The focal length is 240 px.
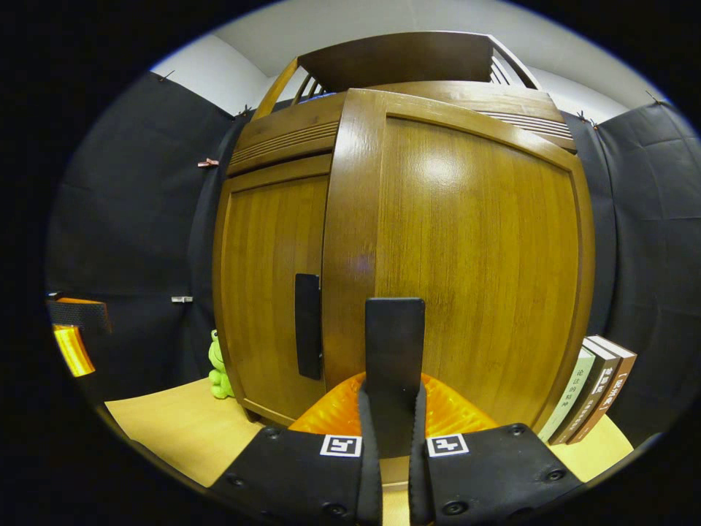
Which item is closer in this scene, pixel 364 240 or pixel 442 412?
pixel 442 412

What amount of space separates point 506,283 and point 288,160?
1.111 ft

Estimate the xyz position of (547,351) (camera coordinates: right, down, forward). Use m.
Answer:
(0.183, 0.097, 0.149)

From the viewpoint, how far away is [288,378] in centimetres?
32.0

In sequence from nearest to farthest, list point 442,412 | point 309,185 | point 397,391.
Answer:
point 442,412 < point 397,391 < point 309,185

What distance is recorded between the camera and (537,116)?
174mm

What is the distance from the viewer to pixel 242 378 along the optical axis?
0.374 m

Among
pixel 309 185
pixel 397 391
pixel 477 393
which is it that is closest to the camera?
pixel 397 391

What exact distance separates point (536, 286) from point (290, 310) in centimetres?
29.1

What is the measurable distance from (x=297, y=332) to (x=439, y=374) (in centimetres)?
16.8

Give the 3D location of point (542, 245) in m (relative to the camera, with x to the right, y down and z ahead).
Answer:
(0.162, -0.018, 0.150)

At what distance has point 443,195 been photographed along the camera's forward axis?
15.0 cm

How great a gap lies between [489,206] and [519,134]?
10.1cm

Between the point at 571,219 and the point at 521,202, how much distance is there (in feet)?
0.240

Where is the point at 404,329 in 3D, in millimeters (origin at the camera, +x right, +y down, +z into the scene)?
(26, 38, 109)

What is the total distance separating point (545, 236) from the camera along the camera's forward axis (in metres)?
0.150

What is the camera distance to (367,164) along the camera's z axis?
0.489 feet

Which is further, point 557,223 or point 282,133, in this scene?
point 282,133

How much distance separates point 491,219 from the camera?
0.493 ft

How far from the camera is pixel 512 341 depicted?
15.0cm

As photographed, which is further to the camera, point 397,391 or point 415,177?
point 415,177

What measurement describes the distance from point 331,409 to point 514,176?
0.227 m

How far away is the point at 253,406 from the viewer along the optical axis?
37.1cm
